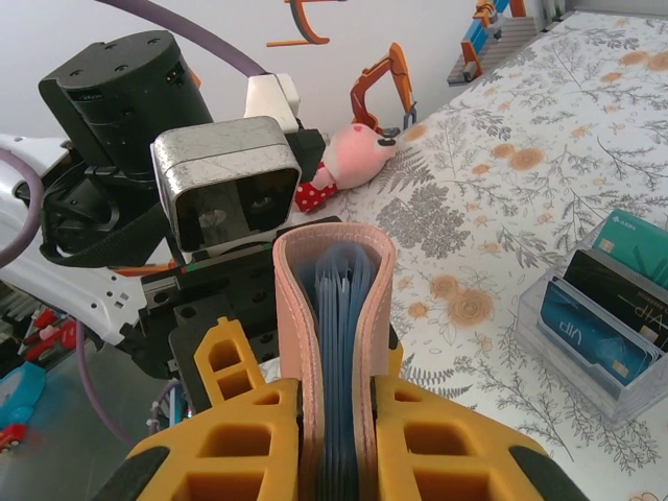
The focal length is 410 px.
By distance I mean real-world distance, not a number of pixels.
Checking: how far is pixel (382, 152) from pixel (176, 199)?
52.0 centimeters
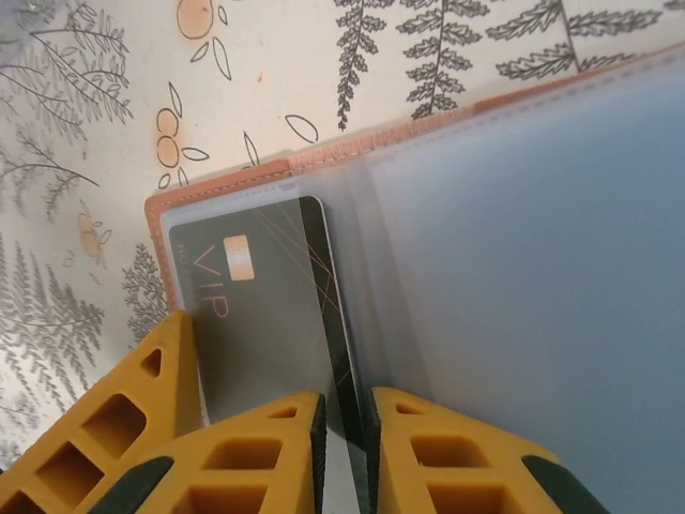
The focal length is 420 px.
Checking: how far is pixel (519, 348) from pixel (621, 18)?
5.5 centimeters
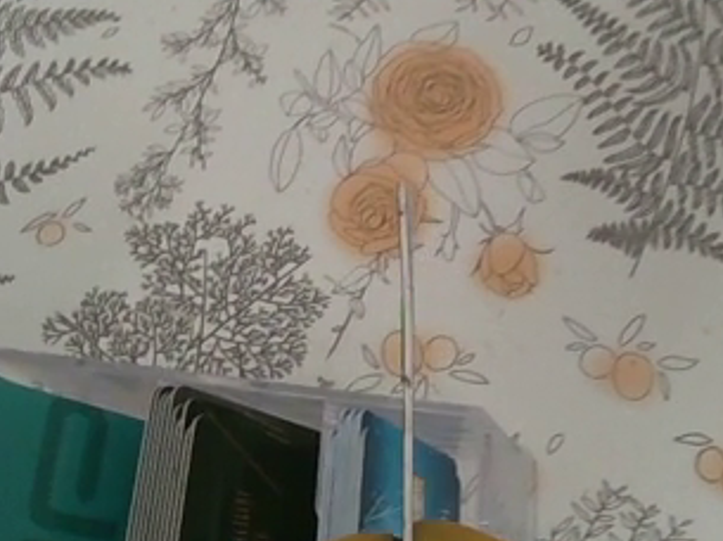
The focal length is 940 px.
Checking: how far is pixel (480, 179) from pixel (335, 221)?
4.4 centimeters
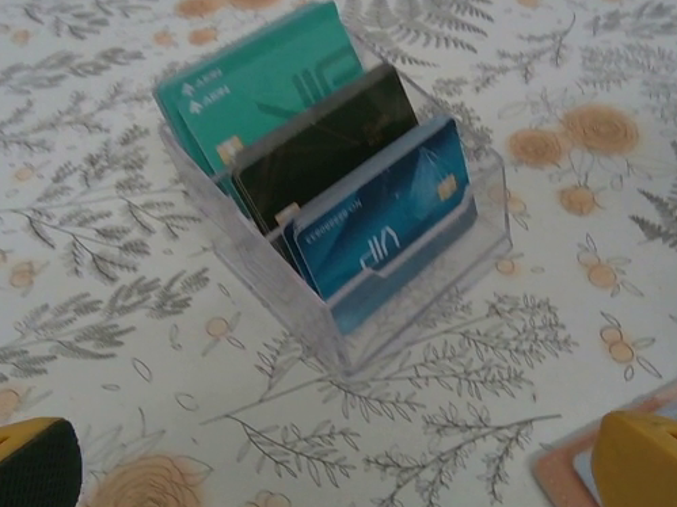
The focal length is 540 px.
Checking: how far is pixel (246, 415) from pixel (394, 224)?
9.6 centimeters
